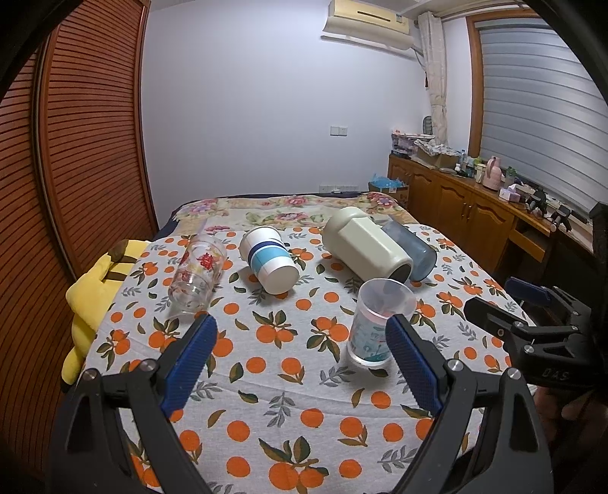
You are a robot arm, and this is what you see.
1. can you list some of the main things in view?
cups, orange-print cloth, yellow plush, wooden cabinets, air conditioner, window blind
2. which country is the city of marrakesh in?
marrakesh is in morocco.
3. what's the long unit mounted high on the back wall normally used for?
cooling or heating the room
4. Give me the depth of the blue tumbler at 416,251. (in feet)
around 1.1 ft
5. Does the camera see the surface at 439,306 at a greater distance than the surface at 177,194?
nope
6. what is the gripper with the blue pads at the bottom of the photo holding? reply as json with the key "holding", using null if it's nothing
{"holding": null}
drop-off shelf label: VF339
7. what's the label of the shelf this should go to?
VF339
